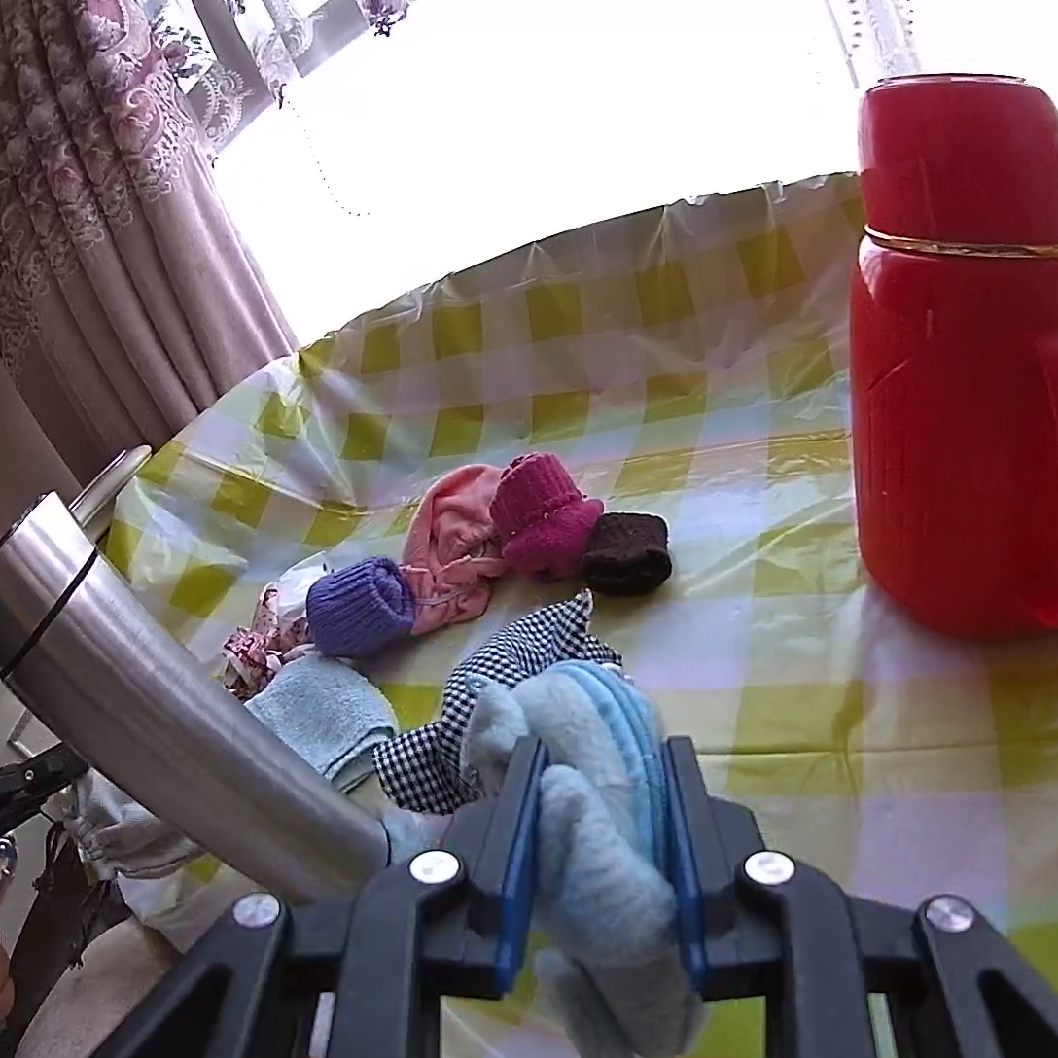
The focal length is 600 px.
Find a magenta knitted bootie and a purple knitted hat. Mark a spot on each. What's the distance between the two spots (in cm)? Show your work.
Magenta knitted bootie: at (543, 509), depth ~ 34.1 cm
Purple knitted hat: at (358, 606), depth ~ 33.4 cm
Offset across the image ~ 12.4 cm
Depth offset = 34.1 - 33.4 = 0.7 cm
Total distance = sqrt(offset across the image**2 + depth offset**2) = sqrt(12.4**2 + 0.7**2) = 12.4 cm
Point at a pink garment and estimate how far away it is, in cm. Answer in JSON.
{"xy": [455, 543], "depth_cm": 38.2}
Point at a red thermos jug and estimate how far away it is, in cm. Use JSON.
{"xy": [980, 368], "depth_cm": 15.8}
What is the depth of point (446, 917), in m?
0.072
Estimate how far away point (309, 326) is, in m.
0.644
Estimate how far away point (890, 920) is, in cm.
6.8
